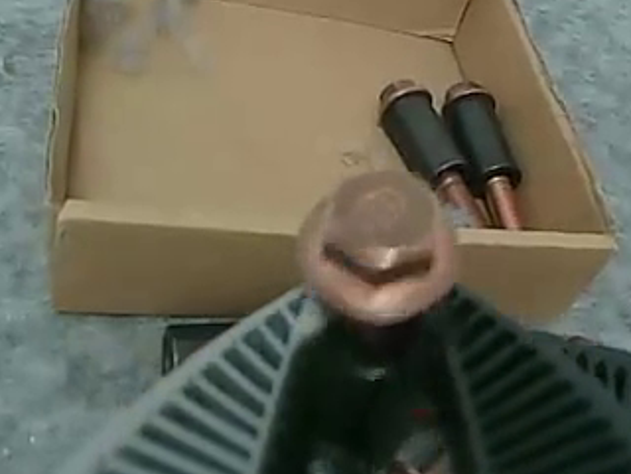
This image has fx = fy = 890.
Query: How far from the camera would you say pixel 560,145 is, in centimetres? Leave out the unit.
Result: 29.7
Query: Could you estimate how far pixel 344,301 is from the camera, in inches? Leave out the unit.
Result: 4.5
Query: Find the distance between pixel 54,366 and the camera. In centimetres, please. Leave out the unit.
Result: 24.8
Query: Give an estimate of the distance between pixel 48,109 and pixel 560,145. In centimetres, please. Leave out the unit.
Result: 17.1
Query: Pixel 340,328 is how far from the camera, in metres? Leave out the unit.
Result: 0.119
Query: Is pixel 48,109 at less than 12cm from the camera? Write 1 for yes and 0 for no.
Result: 0
